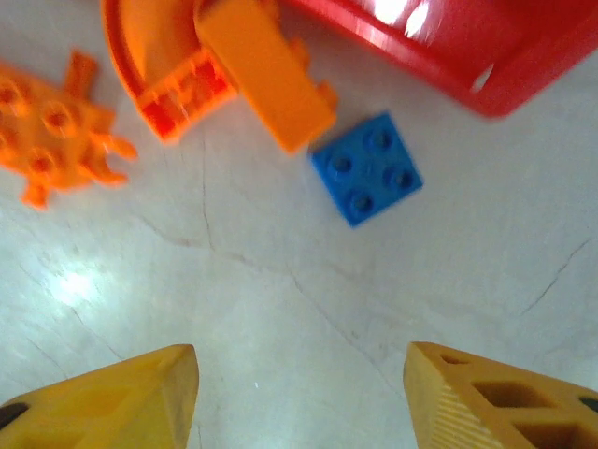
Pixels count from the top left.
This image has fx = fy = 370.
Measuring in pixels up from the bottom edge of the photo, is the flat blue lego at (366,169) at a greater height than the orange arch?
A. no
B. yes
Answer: A. no
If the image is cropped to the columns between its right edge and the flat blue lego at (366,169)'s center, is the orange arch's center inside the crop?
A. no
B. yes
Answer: A. no
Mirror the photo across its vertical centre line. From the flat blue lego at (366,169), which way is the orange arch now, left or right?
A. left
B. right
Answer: B. right
